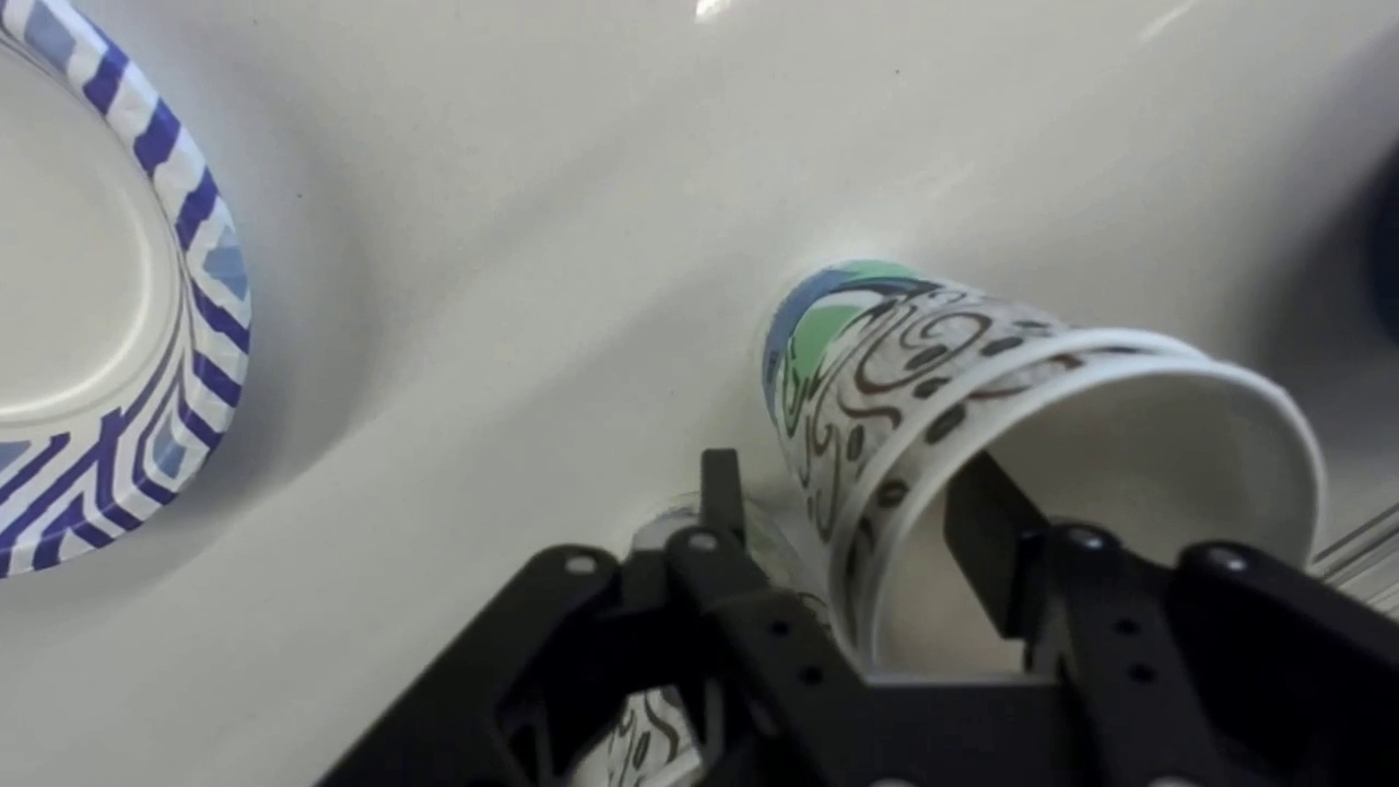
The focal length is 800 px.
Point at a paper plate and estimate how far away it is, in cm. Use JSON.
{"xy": [124, 293], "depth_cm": 20.3}
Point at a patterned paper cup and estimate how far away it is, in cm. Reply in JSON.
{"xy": [910, 359], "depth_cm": 16.3}
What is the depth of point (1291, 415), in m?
0.136
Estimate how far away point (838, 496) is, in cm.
15.8
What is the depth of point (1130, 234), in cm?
25.8
